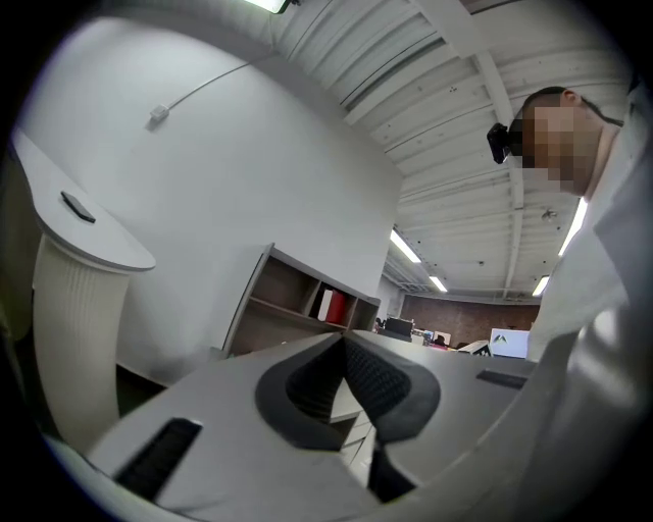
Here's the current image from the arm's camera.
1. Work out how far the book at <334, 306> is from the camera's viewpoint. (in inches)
36.1 in
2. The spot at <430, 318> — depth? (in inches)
181.9 in
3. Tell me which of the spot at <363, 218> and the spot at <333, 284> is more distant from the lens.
the spot at <363, 218>
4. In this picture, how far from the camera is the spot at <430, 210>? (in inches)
78.9 in
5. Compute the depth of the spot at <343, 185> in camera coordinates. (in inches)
43.2 in
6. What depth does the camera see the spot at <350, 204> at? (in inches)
44.8 in
